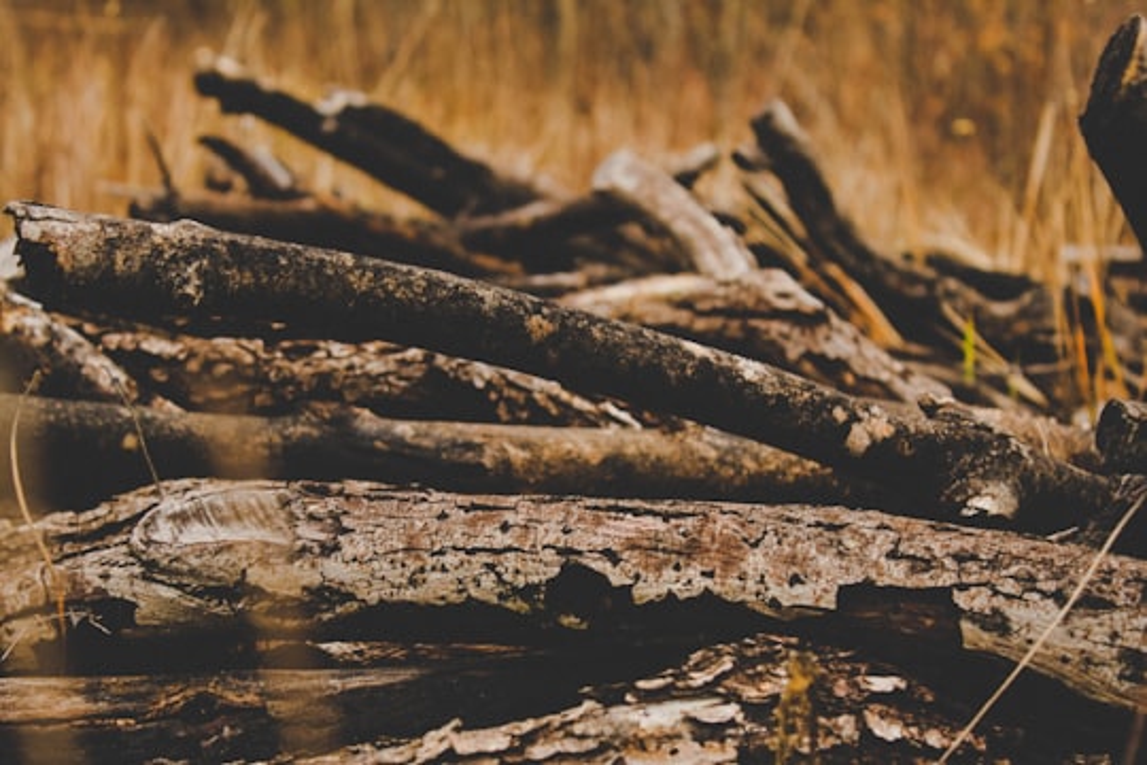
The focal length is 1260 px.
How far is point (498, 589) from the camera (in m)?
1.312
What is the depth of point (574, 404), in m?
1.735
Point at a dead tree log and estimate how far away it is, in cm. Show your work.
Location: (544, 349)
Edges: (18, 222), (1114, 494)
Apparent size = √((1114 - 18)² + (494 - 222)²) = 1129 px
Physical size ≈ 115.0 cm
Distance from the camera = focal length · physical size / apparent size = 1260 · 115.0 / 1129 = 128.3 cm
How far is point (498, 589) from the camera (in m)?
1.312
